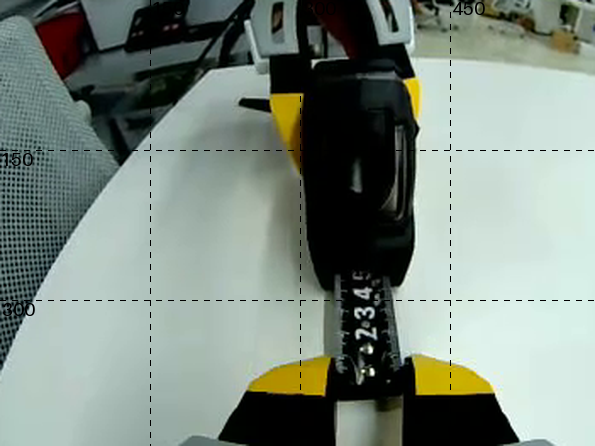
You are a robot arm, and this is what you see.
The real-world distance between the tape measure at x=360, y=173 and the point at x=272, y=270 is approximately 7.4 centimeters.
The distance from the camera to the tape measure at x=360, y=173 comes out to 13.9 centimeters.
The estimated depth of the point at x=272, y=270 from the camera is 18.6 centimeters.
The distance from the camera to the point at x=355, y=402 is 12.2 centimeters.
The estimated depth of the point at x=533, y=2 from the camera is 318.7 centimeters.
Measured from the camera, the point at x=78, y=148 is 26.0 centimeters away.
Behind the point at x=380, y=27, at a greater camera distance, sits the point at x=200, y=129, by 13.9 centimeters.
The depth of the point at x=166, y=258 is 19.8 centimeters.
